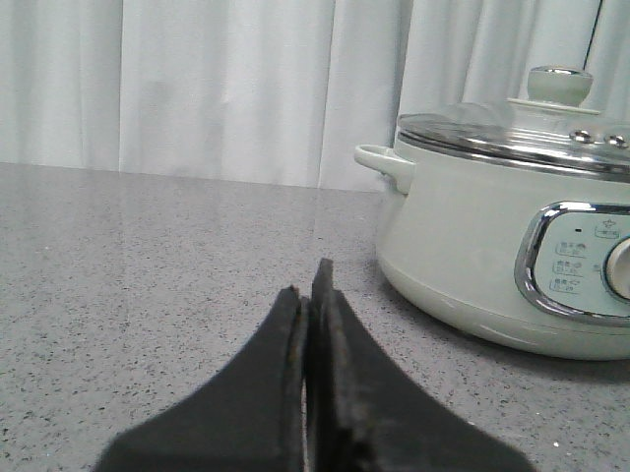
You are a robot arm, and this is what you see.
Q: How far is the knob at pixel (x=559, y=86) from me, looking through this camera? Tell me briefly.
A: Estimated at 36.7 centimeters.
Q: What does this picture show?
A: A pale cooking pot with a glass lid and a control dial on its front sits on a speckled grey surface in front of a white curtain, with dark gripper fingers at the bottom of the view.
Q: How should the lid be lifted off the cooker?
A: Grip the knob on top and lift straight up.
